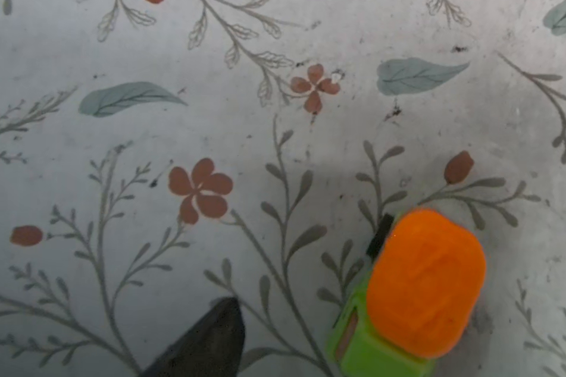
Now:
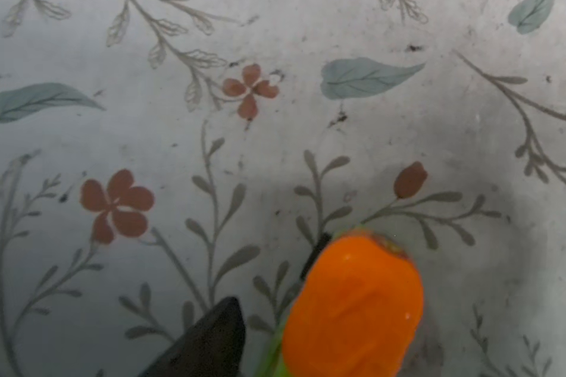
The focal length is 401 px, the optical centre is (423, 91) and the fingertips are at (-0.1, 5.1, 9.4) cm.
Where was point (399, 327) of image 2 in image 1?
[468, 286]
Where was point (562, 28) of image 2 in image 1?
out of view
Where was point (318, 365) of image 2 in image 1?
[401, 318]
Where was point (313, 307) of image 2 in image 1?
[395, 268]
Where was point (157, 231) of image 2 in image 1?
[236, 213]
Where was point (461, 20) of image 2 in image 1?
[501, 23]
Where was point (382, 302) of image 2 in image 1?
[453, 265]
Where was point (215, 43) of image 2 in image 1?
[283, 45]
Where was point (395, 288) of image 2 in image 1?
[463, 253]
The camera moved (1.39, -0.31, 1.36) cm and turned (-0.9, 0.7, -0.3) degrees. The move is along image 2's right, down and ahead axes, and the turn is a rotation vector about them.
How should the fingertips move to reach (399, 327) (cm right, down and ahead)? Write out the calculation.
Same point in image 1: (468, 286)
Lens distortion: small
With the camera's turn undone = (468, 286) rotated by (0.9, -0.7, 0.3) degrees = (462, 278)
Parallax in x = 462 - 399 = 63 px
Pixels from centre = 462 - 423 = 39 px
Depth = (focal length * move right - pixels from centre * move ahead) / parallax = (401 * 1.39 - 39 * 1.36) / 63 = (557.39 - 53.04) / 63 = 504.35 / 63 = 8.0 cm
Right of the camera ~ -0.5 cm
Down from the camera ~ 4.4 cm
From the fingertips = (right, down, depth) - fingertips = (-0.5, 4.4, 8.0) - (-0.1, 5.1, 9.4) = (-0.4, -0.7, -1.4) cm
If I closed now, would that point be between the fingertips? maybe
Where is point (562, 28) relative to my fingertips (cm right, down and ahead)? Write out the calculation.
Same point in image 1: out of view, so can't triangulate
Depth ~ 13.3 cm
Right of the camera ~ 4.6 cm
Down from the camera ~ -1.9 cm
From the fingertips = (right, down, depth) - fingertips = (4.6, -1.9, 13.3) - (-0.1, 5.1, 9.4) = (4.7, -7.0, 3.9) cm
If I closed now, would that point be between the fingertips? no
